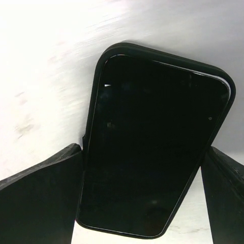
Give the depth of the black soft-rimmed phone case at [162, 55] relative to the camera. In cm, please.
11.5

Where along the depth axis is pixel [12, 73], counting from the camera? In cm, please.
14.0

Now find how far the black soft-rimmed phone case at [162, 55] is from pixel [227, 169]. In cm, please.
6.5

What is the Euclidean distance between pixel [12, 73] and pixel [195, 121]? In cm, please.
11.3

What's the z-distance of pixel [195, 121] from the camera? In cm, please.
12.5

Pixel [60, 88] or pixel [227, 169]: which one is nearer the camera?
pixel [227, 169]

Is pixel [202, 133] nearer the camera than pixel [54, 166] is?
nope

